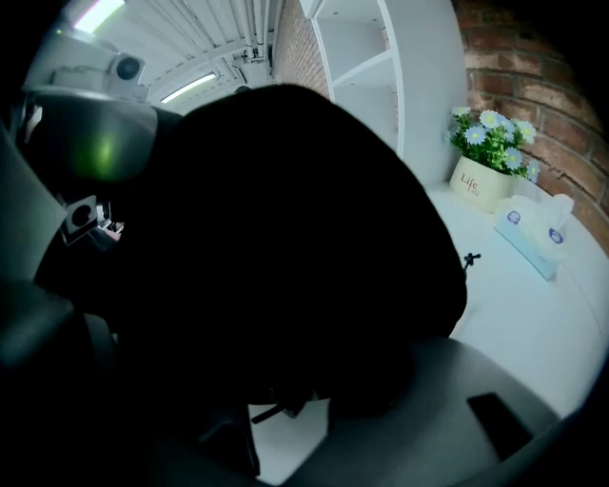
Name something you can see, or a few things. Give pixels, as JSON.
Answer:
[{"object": "black mass", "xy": [275, 237]}]

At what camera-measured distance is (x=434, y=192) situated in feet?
0.74

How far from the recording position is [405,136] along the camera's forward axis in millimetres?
183
